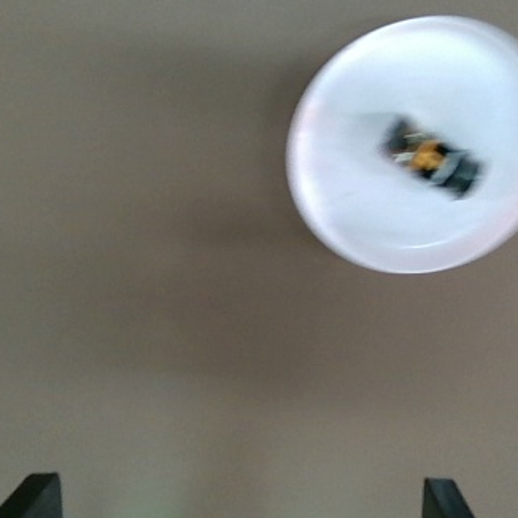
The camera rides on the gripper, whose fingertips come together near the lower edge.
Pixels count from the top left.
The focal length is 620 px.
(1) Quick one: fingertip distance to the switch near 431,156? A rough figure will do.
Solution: 30 centimeters.
